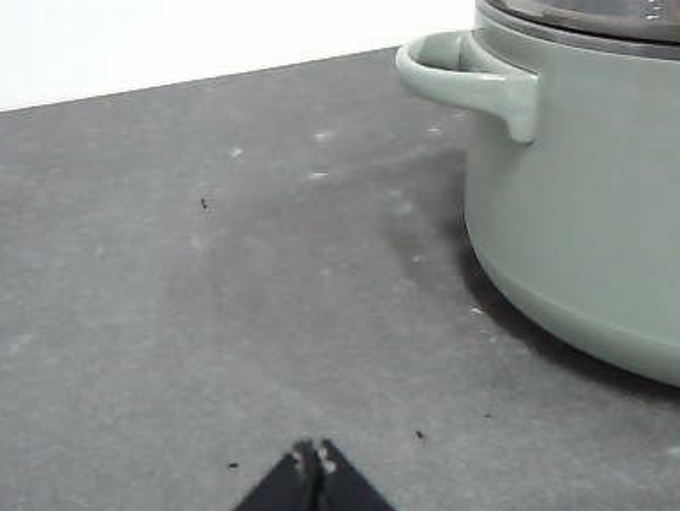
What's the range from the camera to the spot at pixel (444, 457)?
Estimated at 11.7 in.
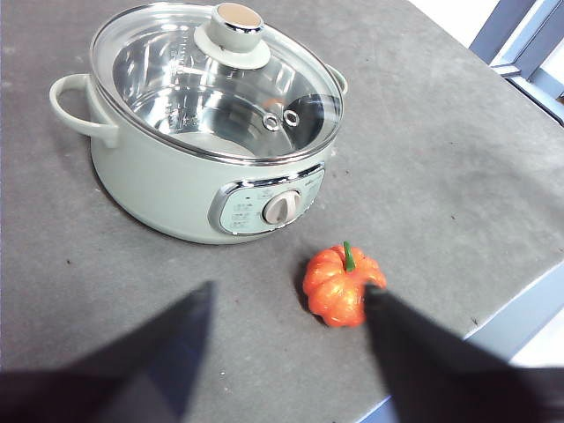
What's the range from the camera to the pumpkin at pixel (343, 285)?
Estimated at 15.1 in.
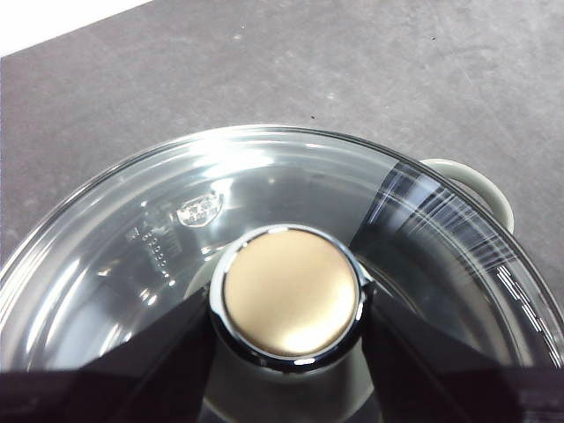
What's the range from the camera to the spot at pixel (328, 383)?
Estimated at 4.9 in.
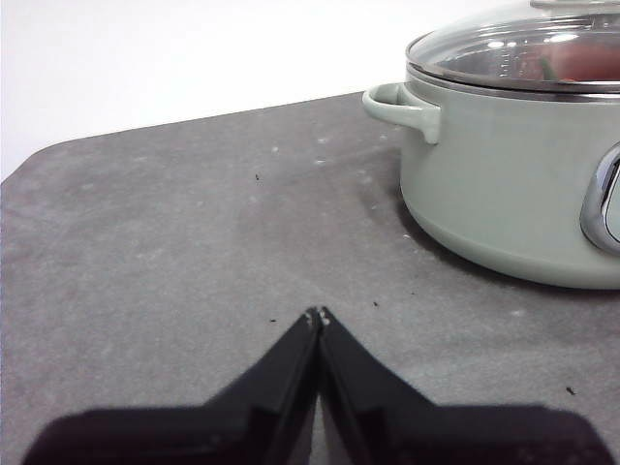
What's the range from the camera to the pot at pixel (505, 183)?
Estimated at 10.4 in.
